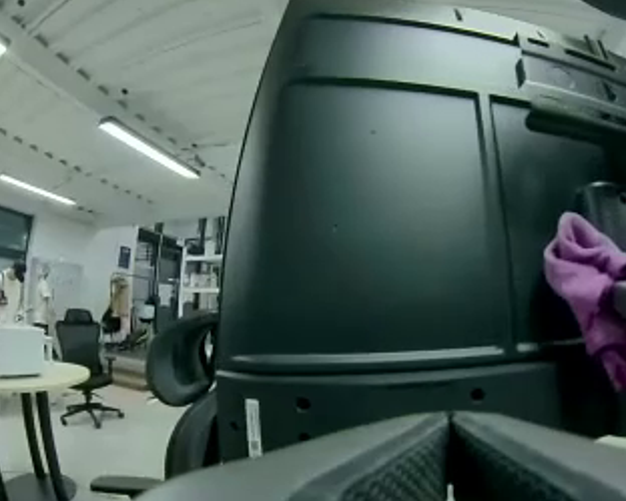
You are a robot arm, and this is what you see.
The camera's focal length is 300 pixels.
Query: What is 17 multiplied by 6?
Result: 102
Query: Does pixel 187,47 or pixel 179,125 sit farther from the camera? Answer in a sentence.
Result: For pixel 187,47 versus pixel 179,125, the deeper object is pixel 179,125.
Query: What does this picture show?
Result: It shows the inside of a bright workspace, with a large black panel close to the camera, a purple cloth at the right, and chairs and a round table at the left.
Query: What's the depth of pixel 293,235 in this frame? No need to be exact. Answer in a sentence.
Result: Pixel 293,235 sits 31 cm from the camera.
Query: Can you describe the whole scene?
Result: A large black plastic panel fills much of the view, with a purple cloth at the right edge and dark gripper parts at the bottom. On the left, a room opens up with a light-topped round table, black office chairs and shelves in the background. Long strip lights hang under a white ceiling.
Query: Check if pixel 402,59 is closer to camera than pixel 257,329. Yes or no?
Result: no
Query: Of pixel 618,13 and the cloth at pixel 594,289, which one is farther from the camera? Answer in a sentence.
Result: Ranking the cloth at pixel 594,289 and pixel 618,13 by depth, the farther comes out as pixel 618,13.
